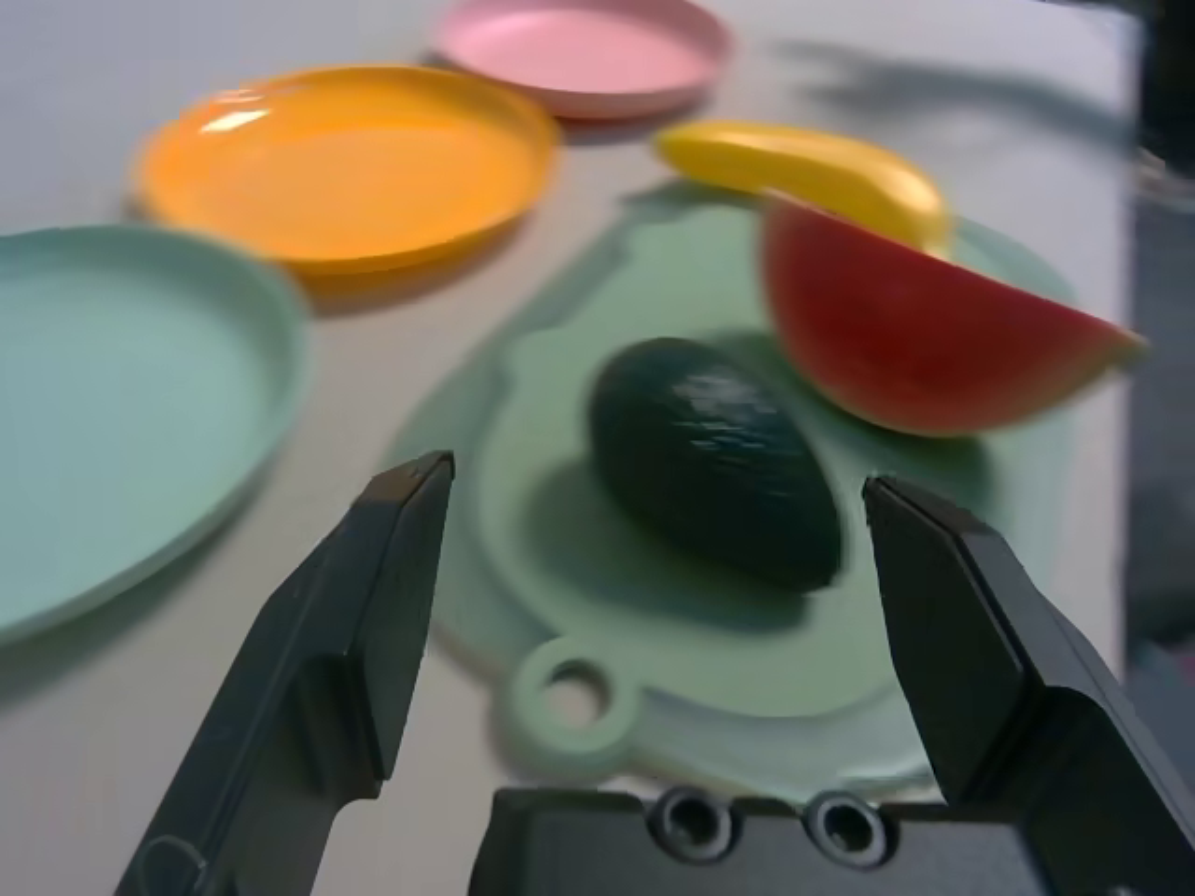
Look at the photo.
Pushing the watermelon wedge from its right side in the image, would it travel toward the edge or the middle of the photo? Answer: The middle
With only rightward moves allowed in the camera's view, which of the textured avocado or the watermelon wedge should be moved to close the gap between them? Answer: The textured avocado
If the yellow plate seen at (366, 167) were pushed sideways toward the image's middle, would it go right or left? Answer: Right
